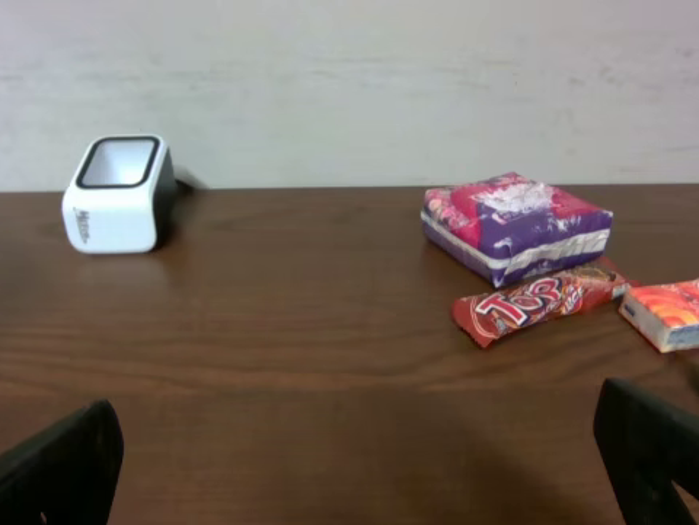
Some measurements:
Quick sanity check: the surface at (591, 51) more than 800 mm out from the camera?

no

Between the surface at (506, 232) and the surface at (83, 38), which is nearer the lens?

The surface at (506, 232), by the look of it.

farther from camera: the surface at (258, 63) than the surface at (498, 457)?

yes

